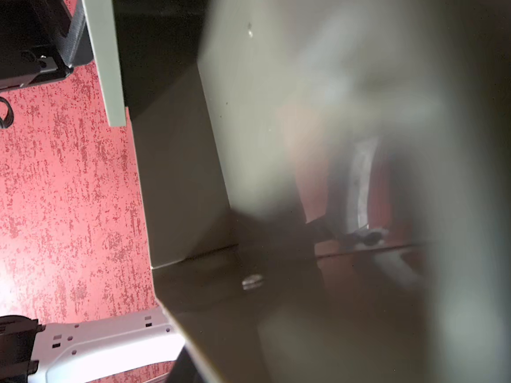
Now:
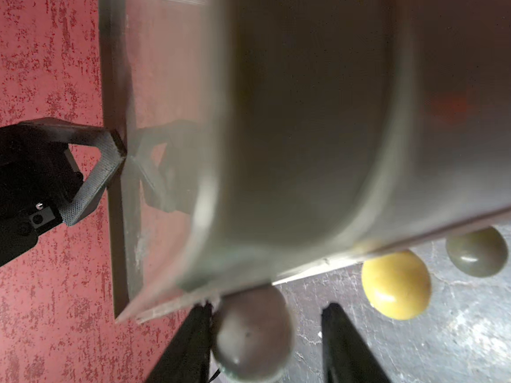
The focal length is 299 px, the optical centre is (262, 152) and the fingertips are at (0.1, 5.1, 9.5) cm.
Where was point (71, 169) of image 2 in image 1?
[66, 15]
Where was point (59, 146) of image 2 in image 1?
out of view
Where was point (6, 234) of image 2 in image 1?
[12, 53]
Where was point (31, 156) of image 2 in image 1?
out of view
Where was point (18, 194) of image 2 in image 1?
[20, 34]
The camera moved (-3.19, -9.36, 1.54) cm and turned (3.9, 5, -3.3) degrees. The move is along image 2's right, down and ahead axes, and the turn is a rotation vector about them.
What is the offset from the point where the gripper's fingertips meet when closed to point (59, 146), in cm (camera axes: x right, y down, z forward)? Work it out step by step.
In image 1: out of view, so can't triangulate
Estimated depth ≈ 18.9 cm
Right of the camera = (x - centre x) * depth / focal length = (59 - 262) * 18.9 / 299 = -12.8 cm
Down from the camera = (y - centre y) * depth / focal length = (146 - 152) * 18.9 / 299 = -0.4 cm
From the fingertips = (right, down, depth) - fingertips = (-12.8, -0.4, 18.9) - (0.1, 5.1, 9.5) = (-12.9, -5.5, 9.4) cm
Between the fingers? no
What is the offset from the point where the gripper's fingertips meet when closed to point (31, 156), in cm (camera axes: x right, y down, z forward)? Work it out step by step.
In image 1: out of view, so can't triangulate
Estimated depth ≈ 18.5 cm
Right of the camera = (x - centre x) * depth / focal length = (31 - 262) * 18.5 / 299 = -14.3 cm
Down from the camera = (y - centre y) * depth / focal length = (156 - 152) * 18.5 / 299 = 0.2 cm
From the fingertips = (right, down, depth) - fingertips = (-14.3, 0.2, 18.5) - (0.1, 5.1, 9.5) = (-14.4, -4.9, 9.0) cm
Between the fingers? no
